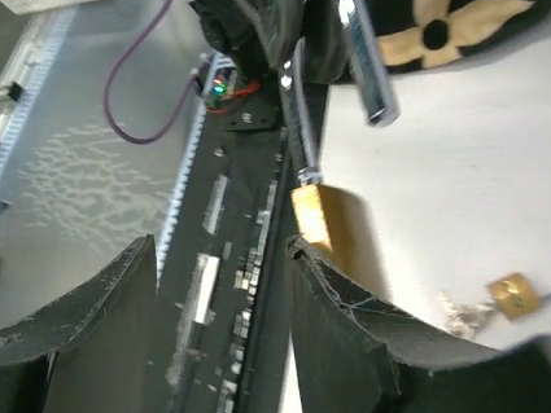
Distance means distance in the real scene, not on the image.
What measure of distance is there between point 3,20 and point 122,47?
8.412 ft

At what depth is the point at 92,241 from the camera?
60.1 centimetres

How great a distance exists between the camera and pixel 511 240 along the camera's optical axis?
436 mm

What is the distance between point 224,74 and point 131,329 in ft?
1.900

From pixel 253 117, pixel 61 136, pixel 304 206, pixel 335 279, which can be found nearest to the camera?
pixel 335 279

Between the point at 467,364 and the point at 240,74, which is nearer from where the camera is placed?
the point at 467,364

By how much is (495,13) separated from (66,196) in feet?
1.777

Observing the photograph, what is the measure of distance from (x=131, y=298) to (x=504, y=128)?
45.8 cm

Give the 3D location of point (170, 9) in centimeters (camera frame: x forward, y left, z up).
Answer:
(76.7, 16.4, 30.8)

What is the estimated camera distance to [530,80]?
0.495m

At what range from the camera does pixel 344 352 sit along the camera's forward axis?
79 millimetres

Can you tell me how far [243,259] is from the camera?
51.7 cm

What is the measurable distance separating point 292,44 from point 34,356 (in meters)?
0.108

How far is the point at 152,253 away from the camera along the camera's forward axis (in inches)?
5.30

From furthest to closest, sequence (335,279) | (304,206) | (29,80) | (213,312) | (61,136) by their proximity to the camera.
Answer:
(29,80), (61,136), (213,312), (304,206), (335,279)

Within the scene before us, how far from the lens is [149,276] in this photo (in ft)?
0.421

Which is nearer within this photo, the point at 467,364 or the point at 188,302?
the point at 467,364

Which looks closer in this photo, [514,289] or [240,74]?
[514,289]

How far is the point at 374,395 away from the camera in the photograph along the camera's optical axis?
2.50 inches

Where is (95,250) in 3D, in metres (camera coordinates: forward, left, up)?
(0.592, 0.217, -0.053)

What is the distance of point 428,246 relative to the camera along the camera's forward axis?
18.03 inches

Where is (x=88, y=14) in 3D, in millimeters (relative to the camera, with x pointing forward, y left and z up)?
(856, 331, 340)

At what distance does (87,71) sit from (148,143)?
0.751 feet
